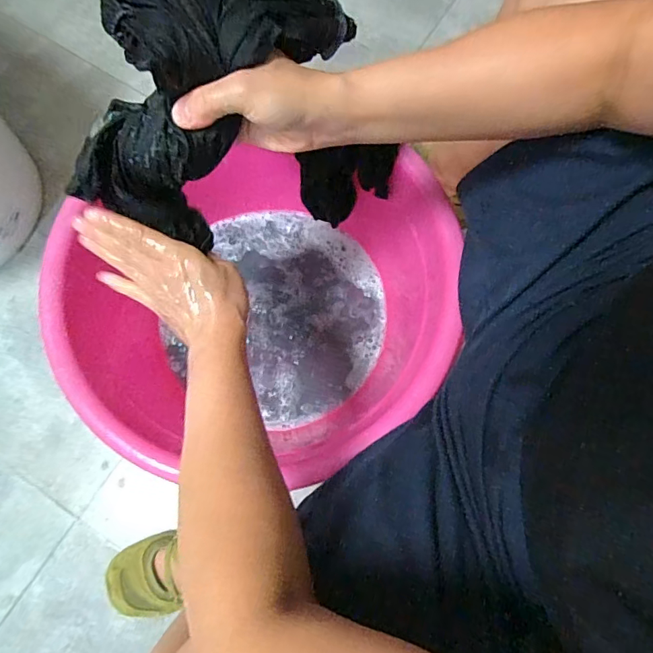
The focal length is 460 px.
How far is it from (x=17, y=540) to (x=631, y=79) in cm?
83.9

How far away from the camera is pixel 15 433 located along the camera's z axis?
679 millimetres

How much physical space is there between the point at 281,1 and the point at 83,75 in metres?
0.682

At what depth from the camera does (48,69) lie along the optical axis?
82.4cm

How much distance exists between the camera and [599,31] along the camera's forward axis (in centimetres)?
29.7

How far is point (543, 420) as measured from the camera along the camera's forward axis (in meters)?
0.303

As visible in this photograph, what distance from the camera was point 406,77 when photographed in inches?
12.64

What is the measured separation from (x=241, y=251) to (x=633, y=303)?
0.559 m

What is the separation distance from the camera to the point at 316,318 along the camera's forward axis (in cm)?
70.2

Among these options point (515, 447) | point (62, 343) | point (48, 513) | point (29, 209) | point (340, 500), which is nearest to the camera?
point (515, 447)

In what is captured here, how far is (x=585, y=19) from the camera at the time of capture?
0.998 ft

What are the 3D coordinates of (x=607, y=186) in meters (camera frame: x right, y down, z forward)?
(0.221, -0.111, 0.364)

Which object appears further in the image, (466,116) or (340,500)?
(340,500)

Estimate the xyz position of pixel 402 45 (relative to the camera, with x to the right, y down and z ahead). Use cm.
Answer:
(14.0, -51.5, 84.7)

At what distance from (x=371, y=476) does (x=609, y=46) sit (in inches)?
13.74

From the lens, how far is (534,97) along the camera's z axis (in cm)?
31.6

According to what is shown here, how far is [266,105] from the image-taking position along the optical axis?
0.319 metres

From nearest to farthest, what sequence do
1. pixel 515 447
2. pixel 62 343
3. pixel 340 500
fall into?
pixel 515 447
pixel 340 500
pixel 62 343

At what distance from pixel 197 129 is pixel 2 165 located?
1.926 feet

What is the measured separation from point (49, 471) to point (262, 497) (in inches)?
21.31

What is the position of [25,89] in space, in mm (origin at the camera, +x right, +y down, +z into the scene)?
(-526, -414, 808)

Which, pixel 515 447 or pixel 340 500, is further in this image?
pixel 340 500
